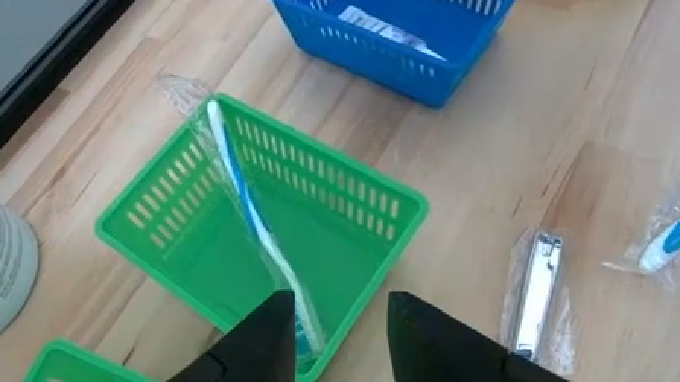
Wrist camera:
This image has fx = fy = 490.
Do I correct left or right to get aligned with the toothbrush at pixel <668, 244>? right
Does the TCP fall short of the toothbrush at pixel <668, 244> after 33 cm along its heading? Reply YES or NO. NO
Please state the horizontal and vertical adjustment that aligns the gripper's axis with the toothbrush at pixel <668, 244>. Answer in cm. right by 19.5; down by 4.4
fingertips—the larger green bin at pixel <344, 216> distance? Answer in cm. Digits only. 19.9
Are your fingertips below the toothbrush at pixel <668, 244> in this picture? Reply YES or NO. YES
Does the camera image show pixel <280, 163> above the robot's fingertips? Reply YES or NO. YES
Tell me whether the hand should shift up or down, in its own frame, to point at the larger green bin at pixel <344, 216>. down
